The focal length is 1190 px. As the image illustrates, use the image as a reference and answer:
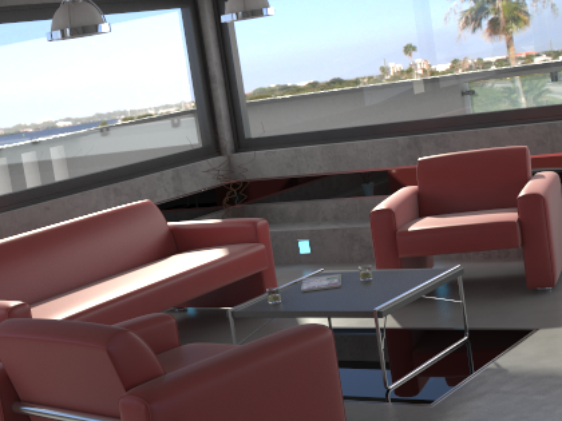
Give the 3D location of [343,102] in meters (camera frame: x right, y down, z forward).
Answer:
(0.54, -0.94, 10.34)

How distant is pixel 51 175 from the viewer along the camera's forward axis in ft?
30.1

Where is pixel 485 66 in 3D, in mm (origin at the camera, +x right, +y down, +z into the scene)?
(1621, -1151, 9577)

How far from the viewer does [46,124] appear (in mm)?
9162

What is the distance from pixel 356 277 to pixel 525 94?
3081mm

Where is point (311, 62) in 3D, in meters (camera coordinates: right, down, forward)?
(0.26, -1.30, 10.44)

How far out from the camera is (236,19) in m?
8.36

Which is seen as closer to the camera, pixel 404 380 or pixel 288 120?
pixel 404 380

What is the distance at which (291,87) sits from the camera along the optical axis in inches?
417

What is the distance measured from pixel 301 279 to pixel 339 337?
49 cm

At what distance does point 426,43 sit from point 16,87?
11.0 feet

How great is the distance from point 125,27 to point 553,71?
352 cm

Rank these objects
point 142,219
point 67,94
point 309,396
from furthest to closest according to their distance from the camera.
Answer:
1. point 67,94
2. point 142,219
3. point 309,396

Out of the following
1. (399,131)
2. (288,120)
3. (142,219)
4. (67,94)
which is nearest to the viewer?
(142,219)

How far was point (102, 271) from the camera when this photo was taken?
8.08 meters

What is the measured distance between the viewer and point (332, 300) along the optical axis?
6.53 m

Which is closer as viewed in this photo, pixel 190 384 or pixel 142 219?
pixel 190 384

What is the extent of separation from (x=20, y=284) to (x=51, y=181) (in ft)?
6.09

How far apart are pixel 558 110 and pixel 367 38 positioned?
1770 millimetres

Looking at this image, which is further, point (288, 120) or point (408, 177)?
point (288, 120)

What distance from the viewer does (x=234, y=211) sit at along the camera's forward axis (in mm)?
10922

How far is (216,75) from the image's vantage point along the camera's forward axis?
10.8m

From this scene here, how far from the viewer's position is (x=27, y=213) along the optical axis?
874 centimetres
